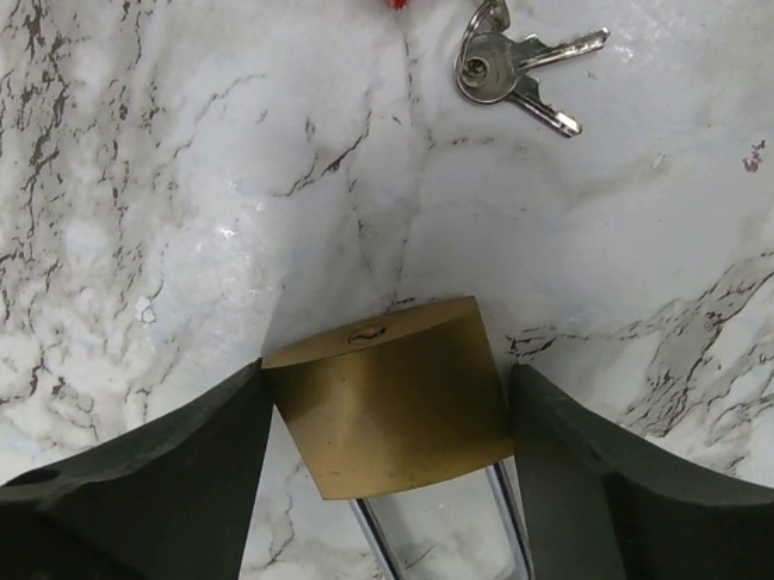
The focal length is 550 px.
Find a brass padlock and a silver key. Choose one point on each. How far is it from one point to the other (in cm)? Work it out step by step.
Brass padlock: pixel (391, 402), depth ≈ 12.9 cm
Silver key: pixel (494, 66), depth ≈ 11.9 cm
Gap in the image plane ≈ 7.8 cm
Depth gap = 12.9 - 11.9 = 1.0 cm
Straight-line distance = sqrt(gap in the image plane^2 + depth gap^2) = sqrt(7.8^2 + 1.0^2) = 7.9 cm
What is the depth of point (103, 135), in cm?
12.7
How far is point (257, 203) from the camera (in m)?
0.133
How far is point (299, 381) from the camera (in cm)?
13.2
